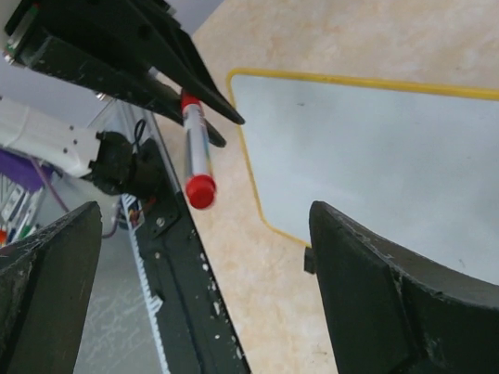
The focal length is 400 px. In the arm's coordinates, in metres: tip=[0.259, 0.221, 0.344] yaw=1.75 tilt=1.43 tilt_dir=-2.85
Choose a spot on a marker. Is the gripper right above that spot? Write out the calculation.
Marker: pixel (193, 116)
Going straight down, the gripper lands at: (428, 312)
Error right in the picture ≈ -0.029 m
Error up in the picture ≈ 0.068 m
Picture right, in the arm's axes = (cos(yaw), sin(yaw)) = (cos(1.75), sin(1.75)) = (-0.178, 0.984)
Picture up, in the arm's axes = (-sin(yaw), cos(yaw)) = (-0.984, -0.178)
Move = error right · picture right + error up · picture up = -0.029 · (-0.178, 0.984) + 0.068 · (-0.984, -0.178) = (-0.062, -0.041) m
New position = tip + move = (0.259, 0.221) + (-0.062, -0.041) = (0.197, 0.180) m
Distance to move = √((-0.062)² + (-0.041)²) = 0.074 m
Lined up (within 0.02 m)? 0.074 ≥ 0.02, so no
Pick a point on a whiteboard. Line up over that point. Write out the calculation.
Whiteboard: pixel (464, 169)
Going straight down, the gripper lands at: (428, 312)
Error right in the picture ≈ 0.074 m
Error up in the picture ≈ 0.069 m
Picture right, in the arm's axes = (cos(yaw), sin(yaw)) = (cos(1.75), sin(1.75)) = (-0.178, 0.984)
Picture up, in the arm's axes = (-sin(yaw), cos(yaw)) = (-0.984, -0.178)
Move = error right · picture right + error up · picture up = 0.074 · (-0.178, 0.984) + 0.069 · (-0.984, -0.178) = (-0.081, 0.061) m
New position = tip + move = (0.259, 0.221) + (-0.081, 0.061) = (0.178, 0.282) m
Distance to move = √((-0.081)² + 0.061²) = 0.101 m
Lined up already (within 0.02 m)? 0.101 ≥ 0.02, so no
